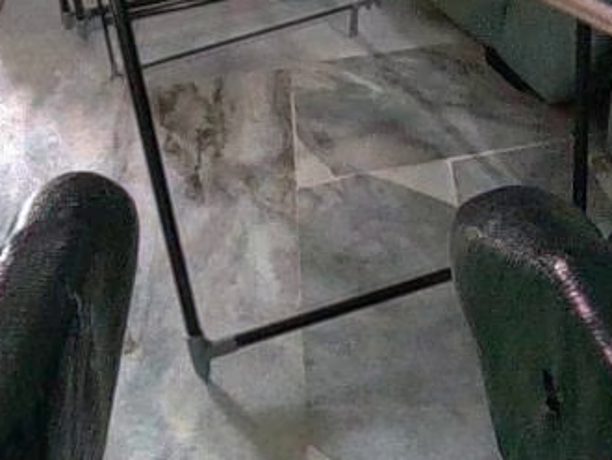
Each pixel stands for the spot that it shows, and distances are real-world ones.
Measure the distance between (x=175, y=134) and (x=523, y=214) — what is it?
3.765 ft

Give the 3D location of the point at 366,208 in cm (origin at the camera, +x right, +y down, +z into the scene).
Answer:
(8.7, -3.2, 110.8)

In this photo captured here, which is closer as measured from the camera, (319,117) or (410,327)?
(410,327)

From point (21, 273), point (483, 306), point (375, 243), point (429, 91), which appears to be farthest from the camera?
point (429, 91)

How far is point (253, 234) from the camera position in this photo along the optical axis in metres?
1.069

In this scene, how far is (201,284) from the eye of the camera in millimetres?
1011

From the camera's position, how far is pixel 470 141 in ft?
3.993

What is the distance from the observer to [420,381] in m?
0.931

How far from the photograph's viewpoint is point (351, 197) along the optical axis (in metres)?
1.121

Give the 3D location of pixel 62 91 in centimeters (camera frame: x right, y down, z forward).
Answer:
(-42.7, -24.2, 128.4)

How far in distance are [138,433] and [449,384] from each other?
14.64 inches

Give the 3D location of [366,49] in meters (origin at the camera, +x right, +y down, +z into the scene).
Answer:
(0.109, -0.330, 1.368)

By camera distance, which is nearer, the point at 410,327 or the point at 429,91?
the point at 410,327

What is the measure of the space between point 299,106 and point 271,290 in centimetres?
37.7

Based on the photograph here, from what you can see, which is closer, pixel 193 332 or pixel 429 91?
pixel 193 332

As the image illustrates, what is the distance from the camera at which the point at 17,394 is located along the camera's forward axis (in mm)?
60

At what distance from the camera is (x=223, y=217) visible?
1087 millimetres

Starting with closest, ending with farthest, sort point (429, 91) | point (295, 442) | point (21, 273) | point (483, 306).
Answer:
point (21, 273) → point (483, 306) → point (295, 442) → point (429, 91)

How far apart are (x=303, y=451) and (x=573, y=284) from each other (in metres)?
0.827

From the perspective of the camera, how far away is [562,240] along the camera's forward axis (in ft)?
0.269

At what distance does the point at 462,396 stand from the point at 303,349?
19.6 centimetres

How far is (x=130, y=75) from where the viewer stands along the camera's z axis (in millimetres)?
751

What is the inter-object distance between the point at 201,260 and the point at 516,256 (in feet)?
3.177
